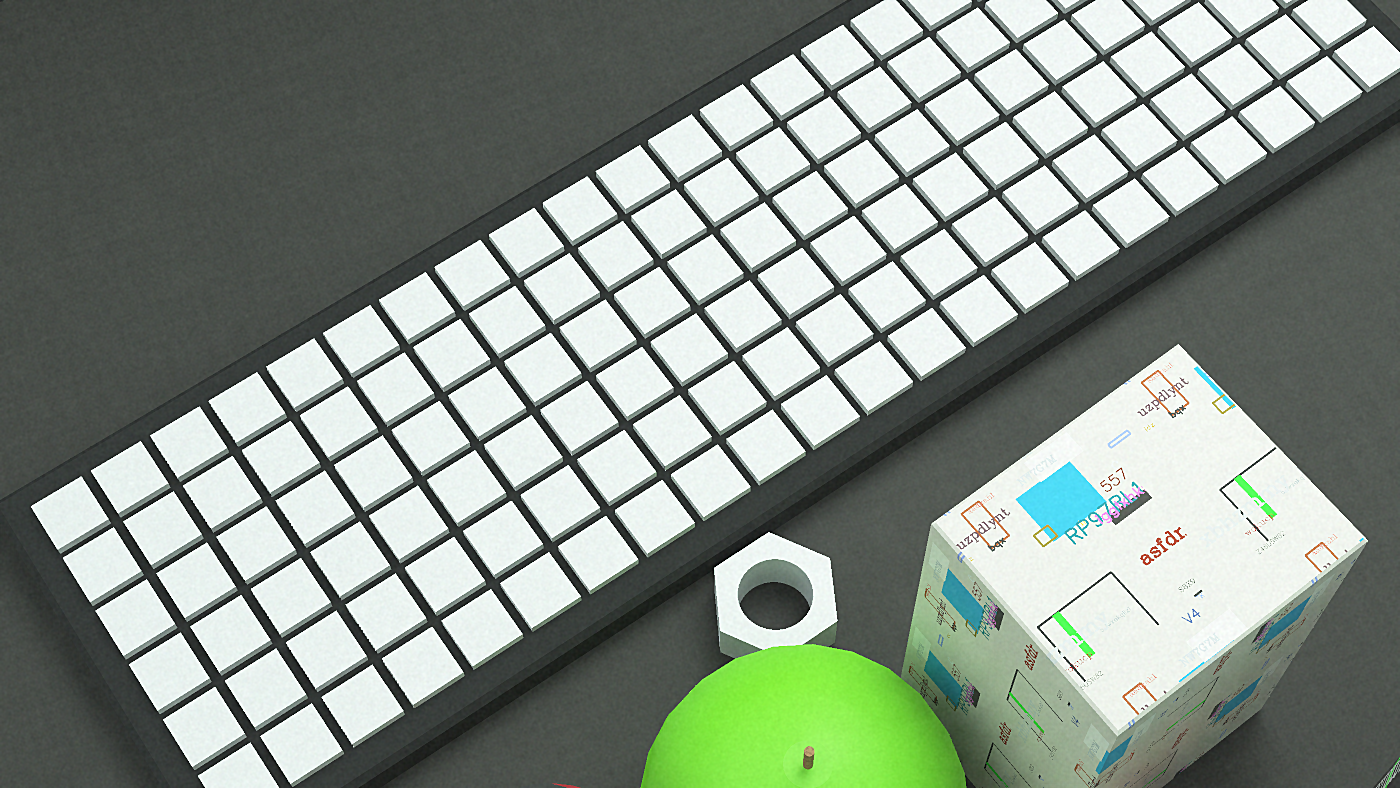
farthest of the nut at <779, 568> and the box at <1123, 590>: The nut
lens-to-keyboard at <661, 362> distance: 67.1 cm
pixel <347, 311> depth from viewpoint: 67.9 cm
nearer to lens (pixel <1300, 613> / pixel <122, 728>): Pixel <1300, 613>
distance camera to pixel <335, 727>: 62.3 cm
distance between the nut at <779, 568> and the keyboard at <661, 362>: 7.1 cm
pixel <1312, 639> camera range: 64.6 cm
depth at pixel <871, 433>: 66.0 cm
